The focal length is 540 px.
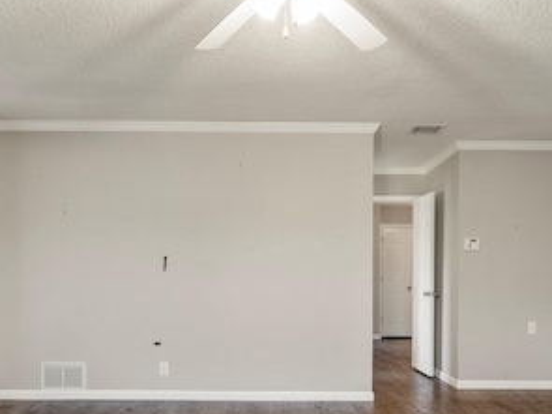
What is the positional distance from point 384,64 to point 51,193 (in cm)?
327

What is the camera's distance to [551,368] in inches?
209

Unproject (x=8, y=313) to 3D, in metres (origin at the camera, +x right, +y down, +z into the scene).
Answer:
(-2.50, 1.01, 4.97)

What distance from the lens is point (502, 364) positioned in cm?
535

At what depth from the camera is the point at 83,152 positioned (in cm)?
519

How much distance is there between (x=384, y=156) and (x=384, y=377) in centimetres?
259

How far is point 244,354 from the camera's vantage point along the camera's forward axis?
4900 mm

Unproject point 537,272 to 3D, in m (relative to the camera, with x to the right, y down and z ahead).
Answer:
(2.72, 0.70, 5.48)

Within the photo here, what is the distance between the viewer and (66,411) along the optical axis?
14.6 ft

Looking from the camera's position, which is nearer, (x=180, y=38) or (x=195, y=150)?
(x=180, y=38)

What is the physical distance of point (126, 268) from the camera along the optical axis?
198 inches

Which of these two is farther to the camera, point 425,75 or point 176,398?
point 176,398

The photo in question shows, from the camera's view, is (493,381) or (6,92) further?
(493,381)

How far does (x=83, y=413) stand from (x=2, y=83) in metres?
2.67

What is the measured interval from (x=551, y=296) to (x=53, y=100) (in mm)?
5051

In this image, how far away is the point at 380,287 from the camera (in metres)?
9.81

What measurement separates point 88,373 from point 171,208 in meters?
1.72

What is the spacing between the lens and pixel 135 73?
3.92 metres

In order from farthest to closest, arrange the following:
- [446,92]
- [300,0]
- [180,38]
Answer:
[446,92] > [180,38] > [300,0]

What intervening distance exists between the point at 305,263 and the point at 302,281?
180mm

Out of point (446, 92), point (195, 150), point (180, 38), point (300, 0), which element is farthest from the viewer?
point (195, 150)

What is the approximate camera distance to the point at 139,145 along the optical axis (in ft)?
17.0

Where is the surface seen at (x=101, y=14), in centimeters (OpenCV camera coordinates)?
(-93, -100, 305)
